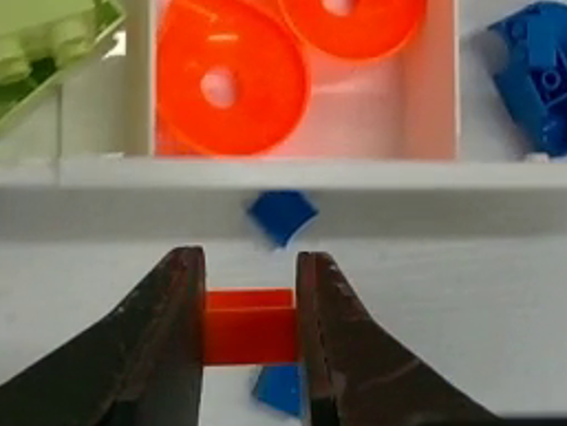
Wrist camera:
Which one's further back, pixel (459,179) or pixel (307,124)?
Pixel (307,124)
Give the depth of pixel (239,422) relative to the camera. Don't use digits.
Two hundred seventy-one millimetres
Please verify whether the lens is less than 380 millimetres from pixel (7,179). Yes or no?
Yes
